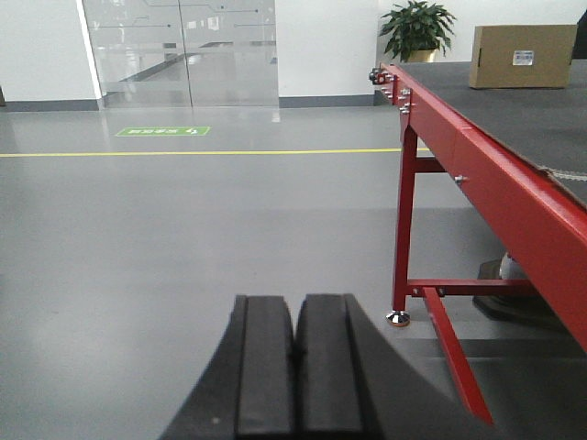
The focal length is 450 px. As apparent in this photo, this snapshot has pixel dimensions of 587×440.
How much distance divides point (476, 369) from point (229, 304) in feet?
2.649

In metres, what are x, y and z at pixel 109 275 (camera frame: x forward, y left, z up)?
(1.789, 0.724, -0.277)

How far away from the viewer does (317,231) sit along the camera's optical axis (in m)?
2.074

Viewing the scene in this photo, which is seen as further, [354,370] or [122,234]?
[122,234]

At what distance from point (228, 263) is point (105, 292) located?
18.41 inches

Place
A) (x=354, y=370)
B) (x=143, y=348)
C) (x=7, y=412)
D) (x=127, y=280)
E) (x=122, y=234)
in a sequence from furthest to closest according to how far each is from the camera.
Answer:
(x=122, y=234) > (x=127, y=280) > (x=143, y=348) > (x=7, y=412) > (x=354, y=370)

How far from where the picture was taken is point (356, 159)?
295.1 centimetres

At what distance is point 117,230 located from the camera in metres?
2.132

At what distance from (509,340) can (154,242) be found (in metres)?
1.435

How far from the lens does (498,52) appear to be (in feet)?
3.864

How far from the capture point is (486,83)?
1.209 metres

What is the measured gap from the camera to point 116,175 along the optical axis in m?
2.789

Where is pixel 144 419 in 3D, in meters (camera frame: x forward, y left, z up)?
(1.189, 0.389, -0.558)

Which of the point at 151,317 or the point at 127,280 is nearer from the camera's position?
the point at 151,317

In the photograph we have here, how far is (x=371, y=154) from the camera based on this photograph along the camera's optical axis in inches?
119.55

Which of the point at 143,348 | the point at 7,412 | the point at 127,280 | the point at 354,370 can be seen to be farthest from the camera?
the point at 127,280

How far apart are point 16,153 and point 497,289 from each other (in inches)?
127.63

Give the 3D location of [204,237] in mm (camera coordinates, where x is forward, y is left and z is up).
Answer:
(2045, 407, -149)

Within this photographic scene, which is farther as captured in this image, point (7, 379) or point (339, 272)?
point (339, 272)

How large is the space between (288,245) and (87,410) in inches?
38.92

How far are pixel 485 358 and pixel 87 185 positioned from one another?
2267 mm

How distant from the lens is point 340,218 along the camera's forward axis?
2.182 metres

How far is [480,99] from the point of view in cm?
109.1
